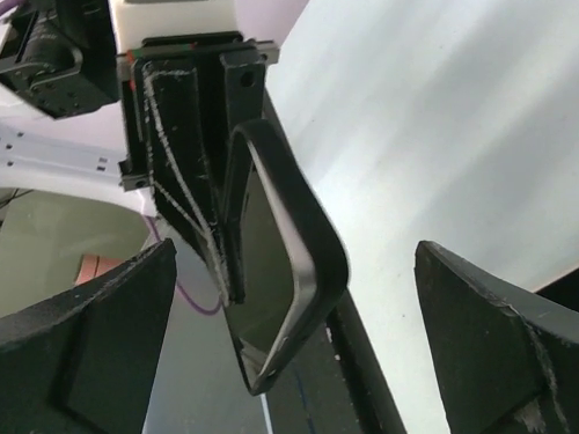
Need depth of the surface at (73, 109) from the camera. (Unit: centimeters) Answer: 32.1 cm
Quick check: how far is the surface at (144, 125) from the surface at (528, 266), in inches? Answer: 10.0 in
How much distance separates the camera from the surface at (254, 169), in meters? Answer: 0.167 m
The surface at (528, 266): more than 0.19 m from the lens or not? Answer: yep
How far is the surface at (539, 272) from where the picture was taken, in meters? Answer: 0.290 m
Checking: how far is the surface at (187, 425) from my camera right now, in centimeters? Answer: 64.0 cm
